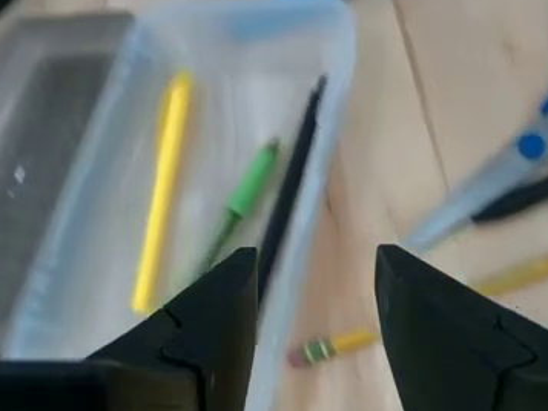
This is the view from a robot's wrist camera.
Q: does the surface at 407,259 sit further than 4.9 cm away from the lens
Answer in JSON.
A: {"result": true}
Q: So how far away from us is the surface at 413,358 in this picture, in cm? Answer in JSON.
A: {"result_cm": 8.5}
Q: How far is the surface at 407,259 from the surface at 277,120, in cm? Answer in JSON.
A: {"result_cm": 18.4}
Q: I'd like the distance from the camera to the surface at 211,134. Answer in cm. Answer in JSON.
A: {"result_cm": 28.4}
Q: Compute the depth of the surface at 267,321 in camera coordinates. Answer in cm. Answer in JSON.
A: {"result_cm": 23.0}
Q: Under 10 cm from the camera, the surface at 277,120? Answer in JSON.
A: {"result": false}
